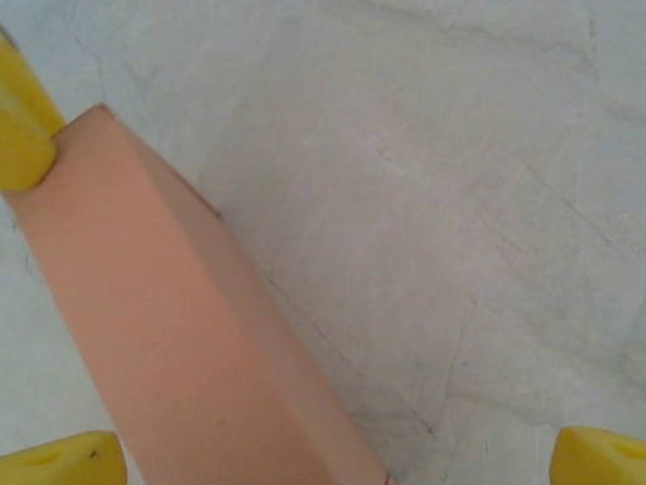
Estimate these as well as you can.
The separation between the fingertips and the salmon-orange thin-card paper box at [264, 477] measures 3 cm.
